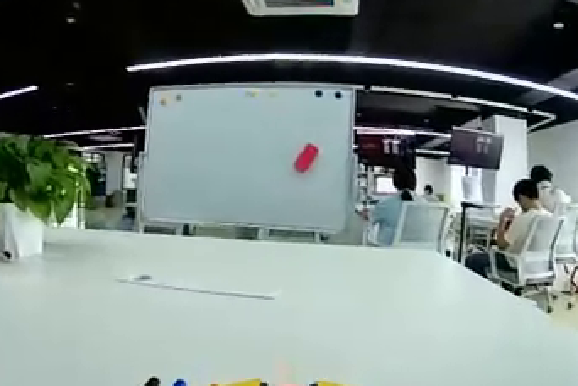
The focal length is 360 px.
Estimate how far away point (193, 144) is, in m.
1.463
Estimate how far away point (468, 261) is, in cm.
294.4
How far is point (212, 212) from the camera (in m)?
1.481
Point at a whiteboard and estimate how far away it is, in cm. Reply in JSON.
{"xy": [223, 148], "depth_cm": 144.5}
